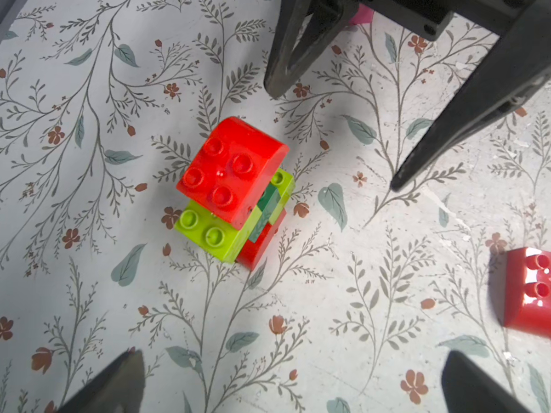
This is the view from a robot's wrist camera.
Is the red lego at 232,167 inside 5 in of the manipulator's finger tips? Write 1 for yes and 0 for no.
1
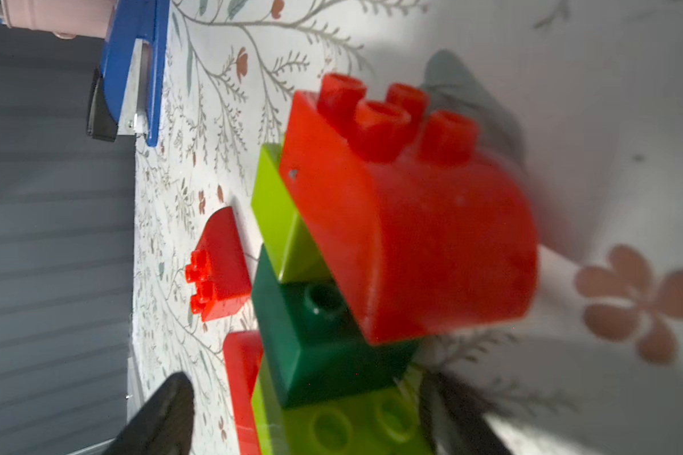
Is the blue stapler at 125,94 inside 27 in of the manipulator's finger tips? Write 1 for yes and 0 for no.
1
